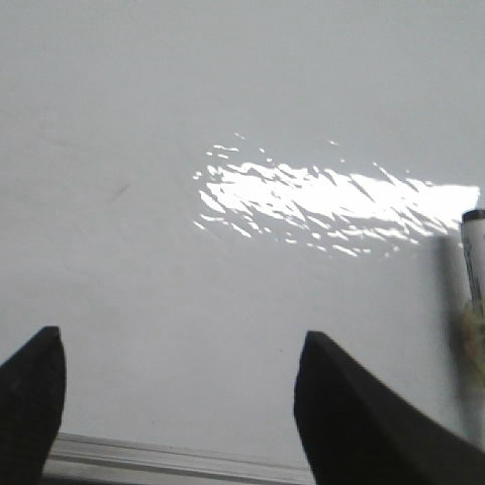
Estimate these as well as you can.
the black cap from gripper fingertips (m) = 0.217
